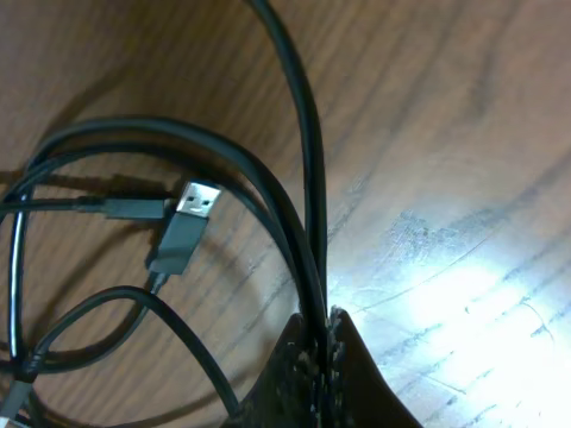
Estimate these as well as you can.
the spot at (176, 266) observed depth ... 159 mm
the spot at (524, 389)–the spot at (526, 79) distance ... 133 mm
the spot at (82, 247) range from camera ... 162 mm
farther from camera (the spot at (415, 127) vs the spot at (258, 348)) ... the spot at (258, 348)
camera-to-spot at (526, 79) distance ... 135 mm
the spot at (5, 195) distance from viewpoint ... 158 mm
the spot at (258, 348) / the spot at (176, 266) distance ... 50 mm
